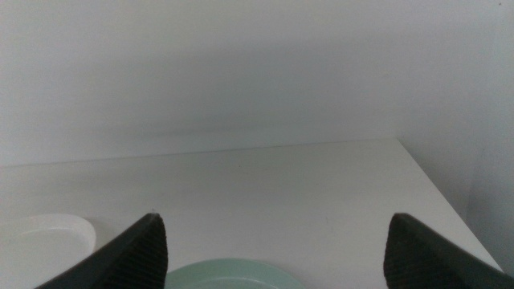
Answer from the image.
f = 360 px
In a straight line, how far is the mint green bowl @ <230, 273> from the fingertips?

Approx. 25.7 centimeters

